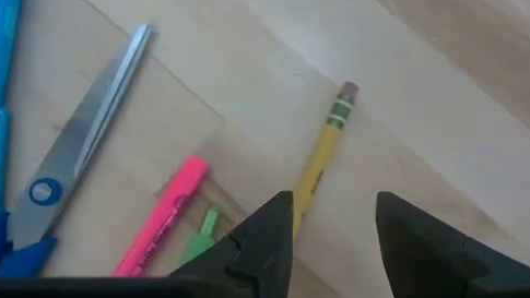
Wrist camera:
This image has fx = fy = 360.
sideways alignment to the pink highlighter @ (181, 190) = 6 centimetres to the left
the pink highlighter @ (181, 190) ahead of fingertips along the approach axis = 3 centimetres
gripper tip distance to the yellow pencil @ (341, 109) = 6 centimetres
